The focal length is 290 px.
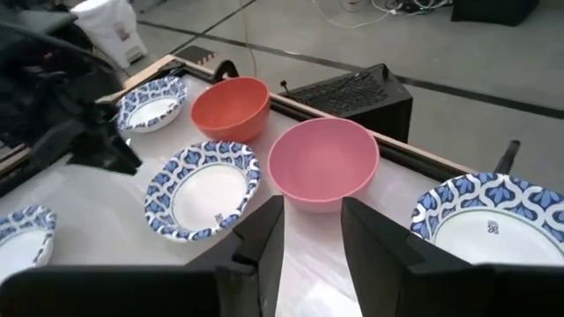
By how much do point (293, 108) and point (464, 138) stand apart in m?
1.411

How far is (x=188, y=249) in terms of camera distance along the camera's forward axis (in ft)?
1.342

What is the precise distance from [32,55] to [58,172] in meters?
0.387

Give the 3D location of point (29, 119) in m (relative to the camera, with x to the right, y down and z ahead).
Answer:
(-0.247, -0.043, 0.273)

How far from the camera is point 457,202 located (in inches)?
13.42

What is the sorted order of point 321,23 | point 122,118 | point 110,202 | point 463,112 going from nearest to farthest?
point 110,202 → point 122,118 → point 463,112 → point 321,23

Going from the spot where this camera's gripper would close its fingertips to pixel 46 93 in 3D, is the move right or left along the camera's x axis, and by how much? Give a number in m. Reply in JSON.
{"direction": "left", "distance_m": 0.247}

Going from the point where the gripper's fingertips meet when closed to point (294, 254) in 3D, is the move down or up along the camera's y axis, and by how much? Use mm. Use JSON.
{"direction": "down", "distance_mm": 99}

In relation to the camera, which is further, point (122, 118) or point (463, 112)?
point (463, 112)

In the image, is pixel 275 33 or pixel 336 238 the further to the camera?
pixel 275 33

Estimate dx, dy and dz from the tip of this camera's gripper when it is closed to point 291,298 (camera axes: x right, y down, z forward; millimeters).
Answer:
(-5, 138, 224)

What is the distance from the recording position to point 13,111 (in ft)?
0.866

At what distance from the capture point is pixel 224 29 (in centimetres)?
327.8

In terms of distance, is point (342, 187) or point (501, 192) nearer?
point (501, 192)

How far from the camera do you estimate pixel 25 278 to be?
0.034 metres

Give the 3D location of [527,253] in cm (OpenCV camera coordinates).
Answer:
(26.0, 9.7, 30.8)

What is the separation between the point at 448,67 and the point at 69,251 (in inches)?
91.77

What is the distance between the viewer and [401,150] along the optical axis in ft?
1.442

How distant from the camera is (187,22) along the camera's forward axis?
3586 mm

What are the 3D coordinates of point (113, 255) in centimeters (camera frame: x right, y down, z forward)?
(-26.4, 14.0, 43.3)

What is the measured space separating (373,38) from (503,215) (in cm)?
246.4

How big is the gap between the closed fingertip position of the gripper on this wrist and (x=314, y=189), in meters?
0.318

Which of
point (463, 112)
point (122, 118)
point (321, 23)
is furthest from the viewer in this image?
point (321, 23)

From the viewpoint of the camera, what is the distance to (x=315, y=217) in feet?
1.332

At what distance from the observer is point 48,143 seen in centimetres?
29.3

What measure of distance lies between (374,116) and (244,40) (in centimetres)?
241.1

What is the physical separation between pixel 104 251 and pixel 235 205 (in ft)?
0.713
